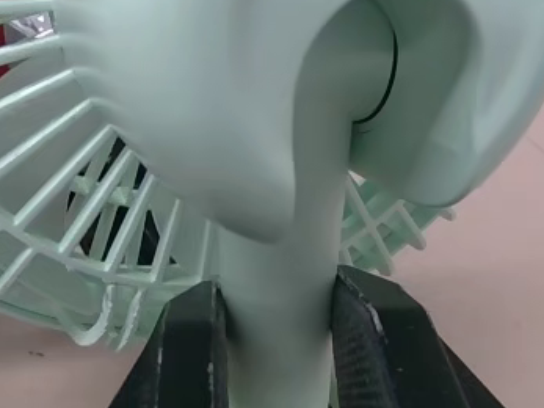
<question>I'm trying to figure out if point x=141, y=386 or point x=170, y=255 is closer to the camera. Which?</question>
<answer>Point x=141, y=386</answer>
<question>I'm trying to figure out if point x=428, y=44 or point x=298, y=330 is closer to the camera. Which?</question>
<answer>Point x=428, y=44</answer>
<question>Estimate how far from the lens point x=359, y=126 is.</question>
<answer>7.5 centimeters</answer>
